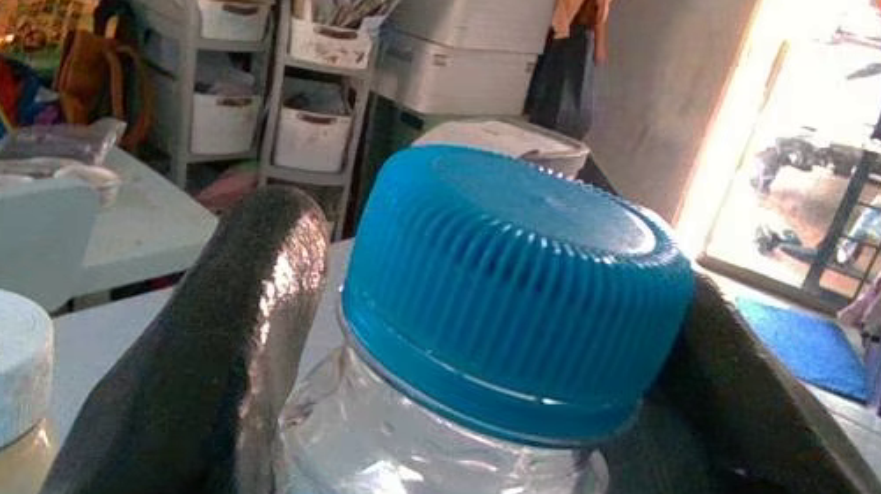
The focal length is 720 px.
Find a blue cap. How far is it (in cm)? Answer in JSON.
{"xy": [516, 296], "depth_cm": 6.0}
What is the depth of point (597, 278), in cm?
6.0
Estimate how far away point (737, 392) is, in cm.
6.4
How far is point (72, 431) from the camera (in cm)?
6.2
